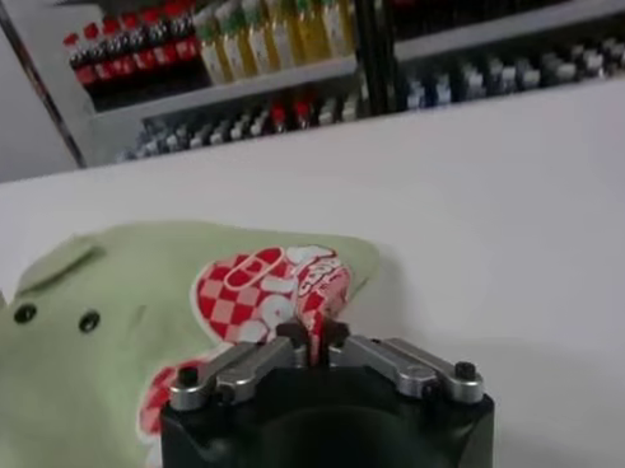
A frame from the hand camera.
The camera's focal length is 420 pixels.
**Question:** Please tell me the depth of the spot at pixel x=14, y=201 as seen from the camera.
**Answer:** 0.559 metres

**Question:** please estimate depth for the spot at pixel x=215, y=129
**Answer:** 1.408 metres

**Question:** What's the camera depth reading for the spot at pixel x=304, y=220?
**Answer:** 0.352 metres

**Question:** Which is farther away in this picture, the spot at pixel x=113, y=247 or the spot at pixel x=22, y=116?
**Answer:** The spot at pixel x=22, y=116

